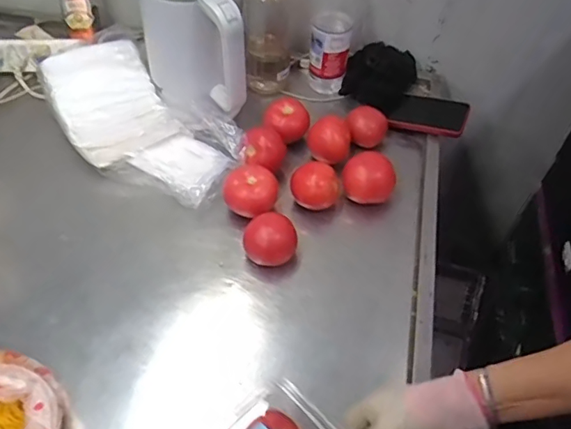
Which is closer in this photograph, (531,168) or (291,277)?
(291,277)

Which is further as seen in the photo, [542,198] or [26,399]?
[542,198]

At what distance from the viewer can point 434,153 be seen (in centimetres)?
80.8

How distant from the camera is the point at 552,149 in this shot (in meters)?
1.059

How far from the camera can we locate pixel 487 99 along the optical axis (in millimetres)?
1065

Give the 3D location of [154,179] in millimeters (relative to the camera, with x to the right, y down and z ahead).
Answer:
(-191, -51, 776)

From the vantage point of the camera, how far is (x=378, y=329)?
64.7cm

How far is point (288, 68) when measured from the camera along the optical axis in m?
0.928

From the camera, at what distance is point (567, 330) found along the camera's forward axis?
33.38 inches

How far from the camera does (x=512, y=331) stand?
108.4 centimetres

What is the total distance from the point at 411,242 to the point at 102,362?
16.18 inches

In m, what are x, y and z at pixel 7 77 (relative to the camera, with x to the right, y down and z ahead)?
(-0.481, -0.236, 0.916)

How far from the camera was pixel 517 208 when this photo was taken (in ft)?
3.816

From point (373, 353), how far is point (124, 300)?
31.1 centimetres

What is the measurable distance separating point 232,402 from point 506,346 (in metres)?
0.724

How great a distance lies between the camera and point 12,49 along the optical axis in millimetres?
903

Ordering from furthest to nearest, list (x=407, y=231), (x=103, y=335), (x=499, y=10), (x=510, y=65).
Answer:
(x=510, y=65), (x=499, y=10), (x=407, y=231), (x=103, y=335)

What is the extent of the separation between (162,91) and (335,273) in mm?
397

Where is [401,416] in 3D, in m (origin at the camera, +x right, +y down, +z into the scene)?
(0.105, 0.181, 0.481)

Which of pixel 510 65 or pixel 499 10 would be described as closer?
pixel 499 10

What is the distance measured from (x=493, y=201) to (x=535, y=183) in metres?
0.092

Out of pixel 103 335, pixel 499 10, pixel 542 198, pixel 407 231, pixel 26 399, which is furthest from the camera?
pixel 542 198

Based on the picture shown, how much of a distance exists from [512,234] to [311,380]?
2.569 feet
